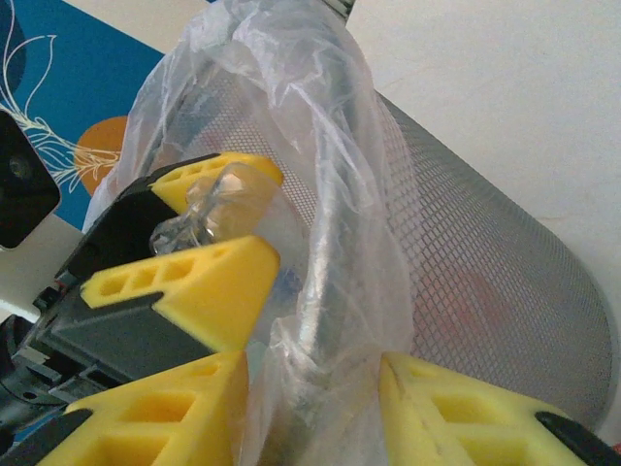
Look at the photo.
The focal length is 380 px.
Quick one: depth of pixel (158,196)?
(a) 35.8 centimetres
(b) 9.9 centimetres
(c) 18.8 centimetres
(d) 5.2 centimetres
(c) 18.8 centimetres
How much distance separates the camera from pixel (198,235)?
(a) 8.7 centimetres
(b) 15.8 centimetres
(b) 15.8 centimetres
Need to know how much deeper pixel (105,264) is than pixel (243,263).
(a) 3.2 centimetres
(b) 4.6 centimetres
(b) 4.6 centimetres
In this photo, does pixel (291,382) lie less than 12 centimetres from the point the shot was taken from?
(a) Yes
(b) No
(a) Yes
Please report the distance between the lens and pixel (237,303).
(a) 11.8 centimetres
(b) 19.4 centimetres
(a) 11.8 centimetres
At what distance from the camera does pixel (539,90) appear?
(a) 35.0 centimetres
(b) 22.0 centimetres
(a) 35.0 centimetres
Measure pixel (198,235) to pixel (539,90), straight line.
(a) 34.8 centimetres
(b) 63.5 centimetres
(a) 34.8 centimetres
